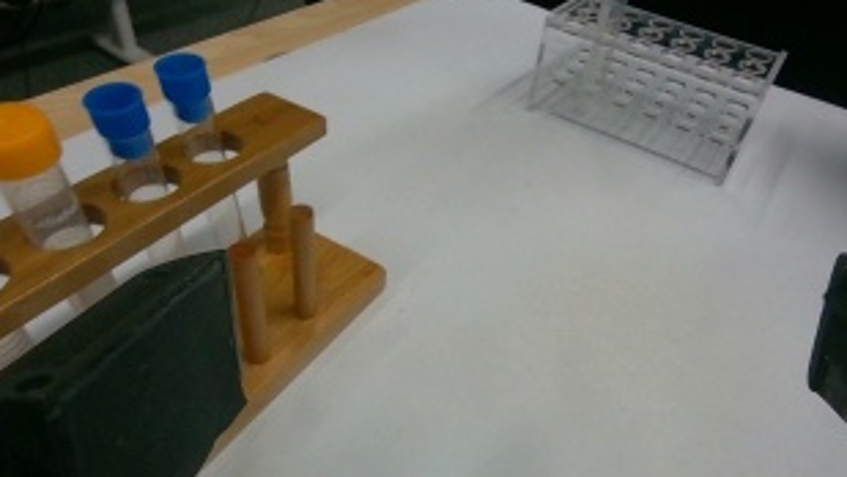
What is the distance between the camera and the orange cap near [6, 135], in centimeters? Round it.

15 cm

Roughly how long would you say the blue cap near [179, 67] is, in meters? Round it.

0.02 m

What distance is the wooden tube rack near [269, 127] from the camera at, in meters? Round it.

0.24 m

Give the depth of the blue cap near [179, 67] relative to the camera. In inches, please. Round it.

8 in

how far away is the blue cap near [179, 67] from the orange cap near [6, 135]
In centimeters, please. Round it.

6 cm

